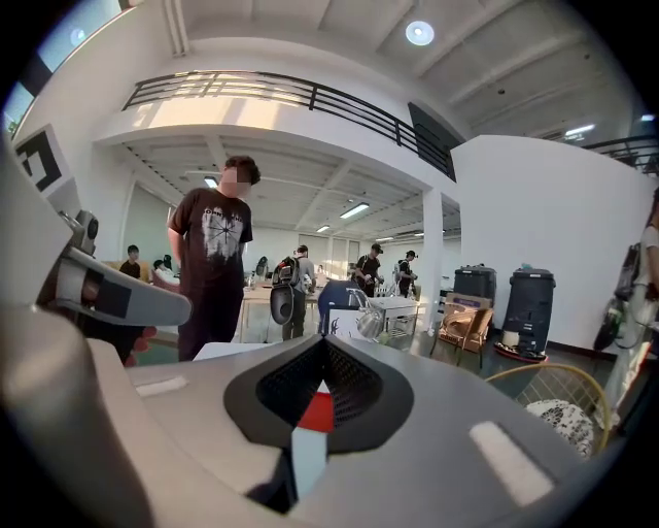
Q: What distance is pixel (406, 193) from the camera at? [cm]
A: 292.9 cm
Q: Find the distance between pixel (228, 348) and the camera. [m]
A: 0.449 m
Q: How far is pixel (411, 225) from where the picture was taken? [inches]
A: 173.1 in
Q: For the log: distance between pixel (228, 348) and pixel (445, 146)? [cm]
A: 480.3 cm
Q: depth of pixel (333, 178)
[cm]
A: 249.6 cm
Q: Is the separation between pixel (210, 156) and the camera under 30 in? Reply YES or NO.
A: NO
